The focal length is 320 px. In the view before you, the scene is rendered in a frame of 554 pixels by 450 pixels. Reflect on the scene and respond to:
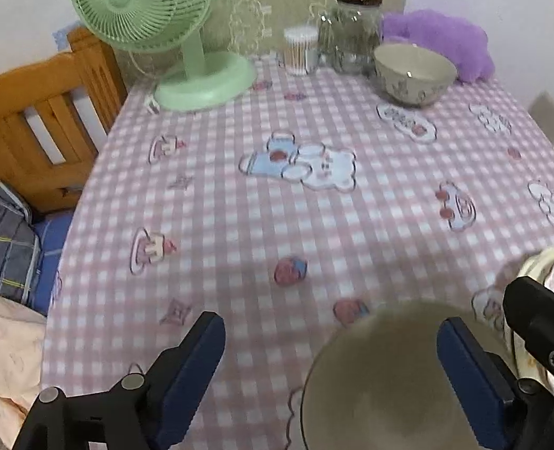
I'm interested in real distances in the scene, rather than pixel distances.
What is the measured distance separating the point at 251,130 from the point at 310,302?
246mm

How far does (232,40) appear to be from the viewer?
533 mm

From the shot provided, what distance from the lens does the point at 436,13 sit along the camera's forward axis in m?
0.436

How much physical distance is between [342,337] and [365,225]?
16.7 centimetres

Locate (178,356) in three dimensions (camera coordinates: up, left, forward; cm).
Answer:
(-4.0, 3.1, 9.0)

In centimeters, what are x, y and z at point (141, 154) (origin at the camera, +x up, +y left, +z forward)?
(9.4, 18.7, 40.7)

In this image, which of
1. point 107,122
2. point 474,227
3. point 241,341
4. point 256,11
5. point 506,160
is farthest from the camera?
point 107,122

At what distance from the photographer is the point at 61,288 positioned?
298 mm

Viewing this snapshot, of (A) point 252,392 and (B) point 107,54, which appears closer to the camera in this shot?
(A) point 252,392

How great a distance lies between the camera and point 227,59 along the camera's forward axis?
0.505 meters

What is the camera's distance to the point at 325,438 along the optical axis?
0.465 feet

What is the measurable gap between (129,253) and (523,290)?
33.5 centimetres

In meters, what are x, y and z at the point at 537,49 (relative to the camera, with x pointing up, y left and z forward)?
(0.425, -0.585, 0.483)

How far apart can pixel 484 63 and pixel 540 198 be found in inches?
11.71

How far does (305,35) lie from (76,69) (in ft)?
1.464

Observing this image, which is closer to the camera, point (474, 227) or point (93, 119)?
point (474, 227)

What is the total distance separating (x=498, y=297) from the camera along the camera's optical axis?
252 millimetres

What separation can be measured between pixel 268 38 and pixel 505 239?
0.516 meters

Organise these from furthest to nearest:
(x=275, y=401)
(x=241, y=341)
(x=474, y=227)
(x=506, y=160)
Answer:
(x=506, y=160) > (x=474, y=227) > (x=241, y=341) > (x=275, y=401)

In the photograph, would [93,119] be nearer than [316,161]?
No

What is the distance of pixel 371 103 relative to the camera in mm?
437

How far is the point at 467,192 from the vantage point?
33.0cm

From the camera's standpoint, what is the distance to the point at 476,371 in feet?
0.237
